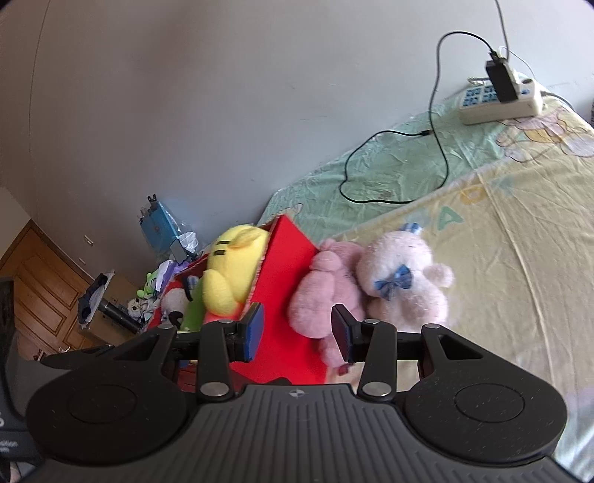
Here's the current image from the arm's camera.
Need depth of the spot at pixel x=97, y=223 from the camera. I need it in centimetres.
129 centimeters.
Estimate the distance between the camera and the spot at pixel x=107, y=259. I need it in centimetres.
159 centimeters.
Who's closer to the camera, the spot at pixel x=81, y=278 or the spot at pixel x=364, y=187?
The spot at pixel x=364, y=187.
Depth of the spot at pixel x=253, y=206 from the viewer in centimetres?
90 centimeters.
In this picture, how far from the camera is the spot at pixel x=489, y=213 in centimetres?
27 centimeters.
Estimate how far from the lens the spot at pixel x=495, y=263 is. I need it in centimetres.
23 centimeters.
